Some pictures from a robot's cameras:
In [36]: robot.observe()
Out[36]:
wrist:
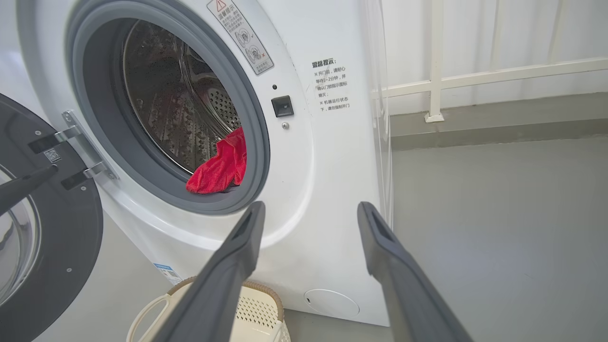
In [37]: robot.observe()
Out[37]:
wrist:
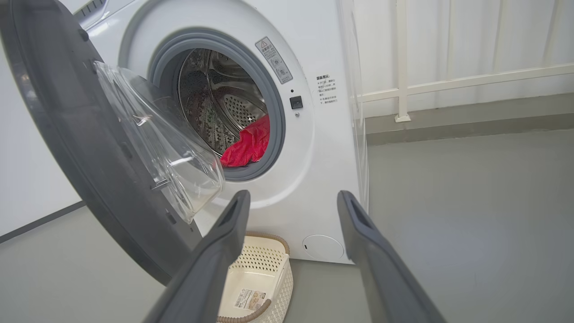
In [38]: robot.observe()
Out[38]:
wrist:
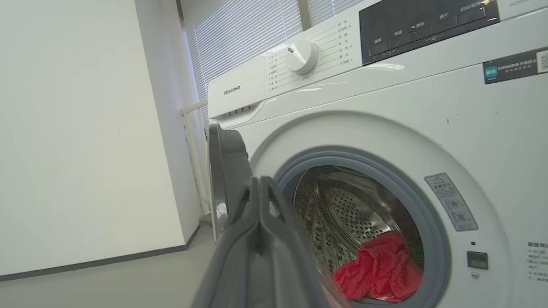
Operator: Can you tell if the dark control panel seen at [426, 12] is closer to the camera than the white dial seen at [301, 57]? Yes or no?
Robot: Yes.
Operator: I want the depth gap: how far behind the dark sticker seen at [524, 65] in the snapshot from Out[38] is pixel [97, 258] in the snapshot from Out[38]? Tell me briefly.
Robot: Estimated 125.9 cm.
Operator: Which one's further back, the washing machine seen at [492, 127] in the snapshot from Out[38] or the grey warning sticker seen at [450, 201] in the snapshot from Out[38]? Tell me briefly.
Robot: the grey warning sticker
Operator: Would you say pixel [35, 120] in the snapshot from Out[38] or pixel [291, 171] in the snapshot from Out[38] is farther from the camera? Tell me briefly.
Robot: pixel [35, 120] in the snapshot from Out[38]
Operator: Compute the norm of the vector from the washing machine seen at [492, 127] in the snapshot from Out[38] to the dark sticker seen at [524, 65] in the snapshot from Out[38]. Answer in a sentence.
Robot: It comes to 6.8 cm.
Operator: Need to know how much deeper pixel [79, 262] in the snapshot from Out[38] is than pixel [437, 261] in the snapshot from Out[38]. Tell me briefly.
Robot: Around 112.6 cm deeper.
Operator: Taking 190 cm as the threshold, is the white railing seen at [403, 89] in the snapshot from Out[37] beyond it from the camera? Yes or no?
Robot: No.
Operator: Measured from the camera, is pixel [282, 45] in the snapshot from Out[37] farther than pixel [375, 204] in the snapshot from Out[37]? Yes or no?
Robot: No.
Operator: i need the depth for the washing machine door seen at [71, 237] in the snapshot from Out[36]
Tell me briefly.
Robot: Depth: 37.4 cm.
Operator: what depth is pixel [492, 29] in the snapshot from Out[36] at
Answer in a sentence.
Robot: It's roughly 73.1 cm from the lens.
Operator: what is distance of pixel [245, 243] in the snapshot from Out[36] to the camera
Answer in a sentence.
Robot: It's roughly 7.6 cm from the lens.
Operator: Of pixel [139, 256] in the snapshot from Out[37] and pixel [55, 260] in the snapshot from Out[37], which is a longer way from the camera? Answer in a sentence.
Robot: I think pixel [55, 260] in the snapshot from Out[37].
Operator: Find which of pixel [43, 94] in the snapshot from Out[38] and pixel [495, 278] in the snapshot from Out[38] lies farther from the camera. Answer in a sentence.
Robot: I'd go with pixel [43, 94] in the snapshot from Out[38].
